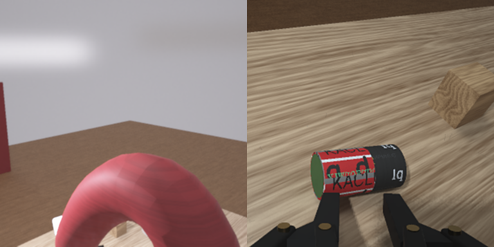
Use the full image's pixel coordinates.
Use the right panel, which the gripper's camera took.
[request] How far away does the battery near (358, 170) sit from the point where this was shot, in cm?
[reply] Roughly 15.6 centimeters from the viewpoint.
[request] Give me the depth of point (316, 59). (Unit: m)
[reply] Around 0.254 meters.
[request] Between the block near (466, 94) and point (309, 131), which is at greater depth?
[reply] Probably the block near (466, 94).
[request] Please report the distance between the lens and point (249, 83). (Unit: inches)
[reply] I'd say 8.1 inches.
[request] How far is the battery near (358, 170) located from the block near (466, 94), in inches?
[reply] Best guess: 4.6 inches.
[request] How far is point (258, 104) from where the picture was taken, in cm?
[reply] Estimated at 19.6 centimeters.
